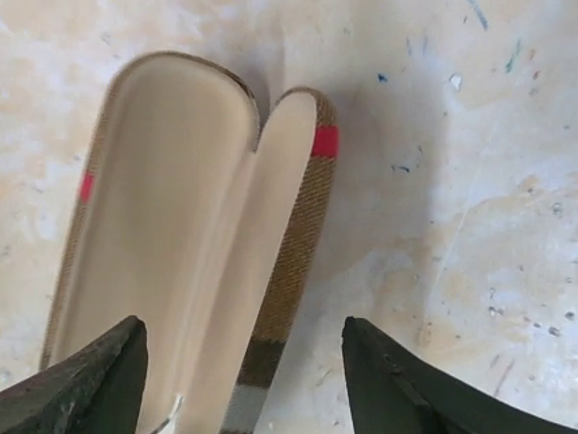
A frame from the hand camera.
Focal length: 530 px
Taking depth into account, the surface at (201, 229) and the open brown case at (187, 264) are 1.7 centimeters apart.
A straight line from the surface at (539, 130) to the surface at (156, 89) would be 13.1 centimeters long.
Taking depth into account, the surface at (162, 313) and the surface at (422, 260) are 10.9 centimeters apart.
